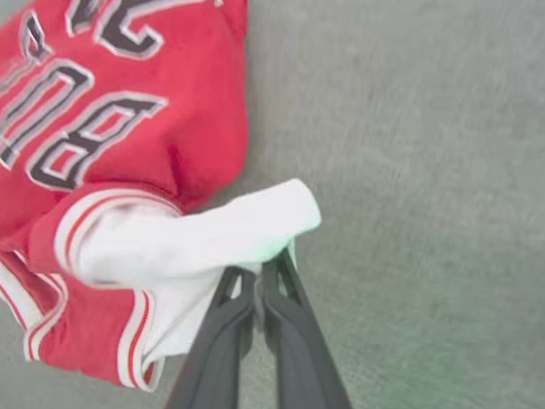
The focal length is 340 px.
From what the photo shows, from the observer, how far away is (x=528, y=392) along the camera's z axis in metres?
0.15

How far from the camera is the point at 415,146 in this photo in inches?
6.79

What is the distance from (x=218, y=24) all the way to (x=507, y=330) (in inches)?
7.53

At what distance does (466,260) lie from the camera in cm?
15.8

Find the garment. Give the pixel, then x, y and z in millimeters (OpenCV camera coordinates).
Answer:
(100, 118), at (-81, -40, 156)

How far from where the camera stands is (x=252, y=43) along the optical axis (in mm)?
208

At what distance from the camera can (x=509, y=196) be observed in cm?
15.9

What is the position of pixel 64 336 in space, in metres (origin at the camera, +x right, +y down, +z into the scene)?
(-0.110, 0.070, 0.178)

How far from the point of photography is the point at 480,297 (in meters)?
0.15

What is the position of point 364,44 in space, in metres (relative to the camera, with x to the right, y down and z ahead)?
(0.051, -0.088, 0.191)

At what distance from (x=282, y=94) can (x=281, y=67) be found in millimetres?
18

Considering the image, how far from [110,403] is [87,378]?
22mm

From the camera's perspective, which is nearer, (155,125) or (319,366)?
(319,366)

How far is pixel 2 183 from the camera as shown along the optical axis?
161 millimetres

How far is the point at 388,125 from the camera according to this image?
0.18m

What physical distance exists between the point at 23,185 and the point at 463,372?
0.716 feet

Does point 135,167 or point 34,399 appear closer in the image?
point 135,167

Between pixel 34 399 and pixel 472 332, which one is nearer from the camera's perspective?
pixel 472 332
